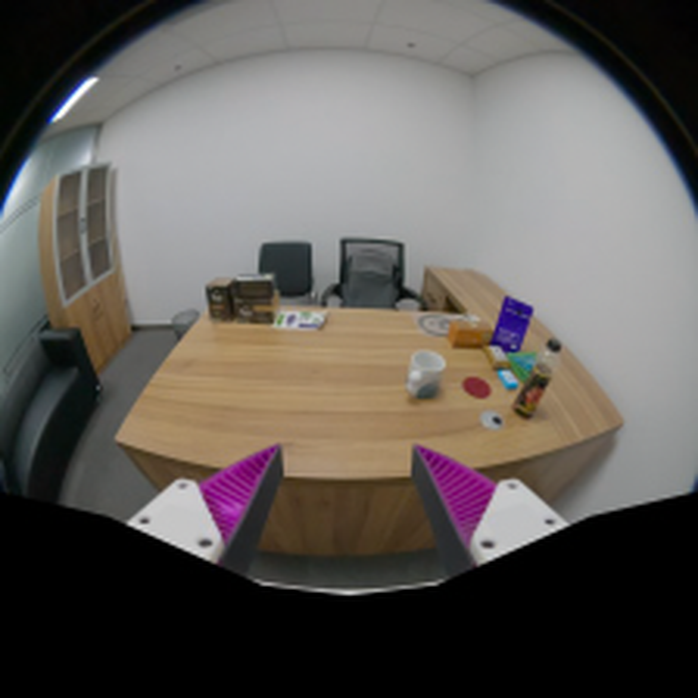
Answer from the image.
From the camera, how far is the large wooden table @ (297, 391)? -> I'd say 68.5 centimeters.
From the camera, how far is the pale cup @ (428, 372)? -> I'd say 63.8 centimeters.
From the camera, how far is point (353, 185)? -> I'd say 173.3 centimeters.
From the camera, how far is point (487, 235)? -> I'd say 169.0 centimeters.
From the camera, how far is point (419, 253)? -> I'd say 204.0 centimeters.
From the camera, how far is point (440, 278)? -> I'd say 157.7 centimeters.
